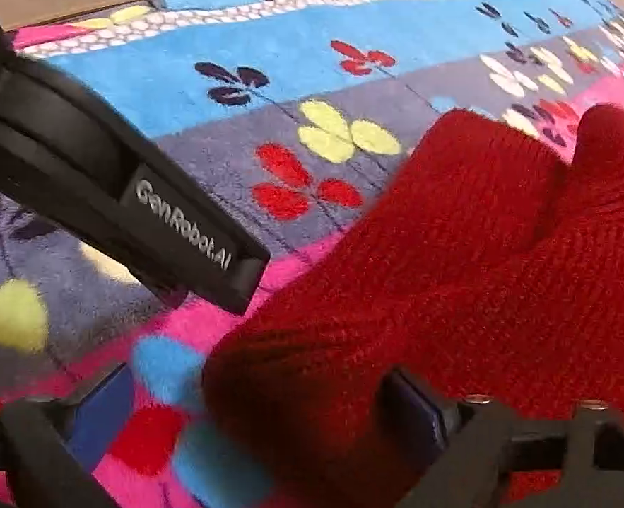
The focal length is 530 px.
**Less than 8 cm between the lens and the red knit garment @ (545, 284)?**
No.

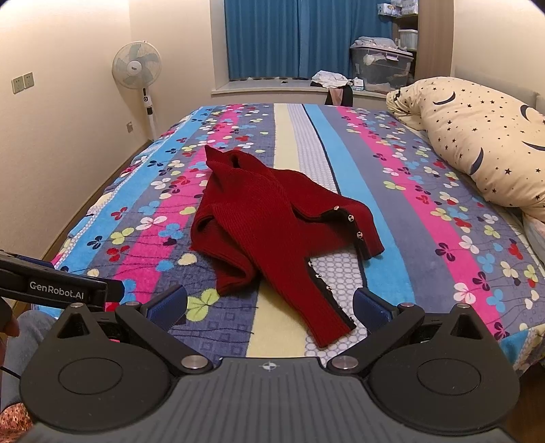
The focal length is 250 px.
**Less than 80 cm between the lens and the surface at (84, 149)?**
No.

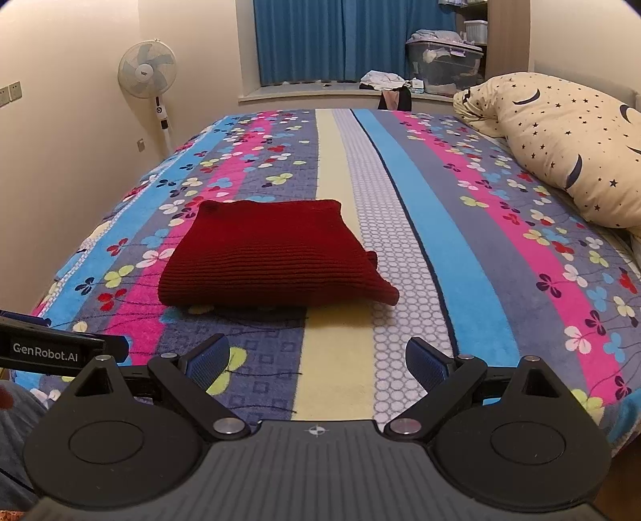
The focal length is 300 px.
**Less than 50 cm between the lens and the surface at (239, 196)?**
No.

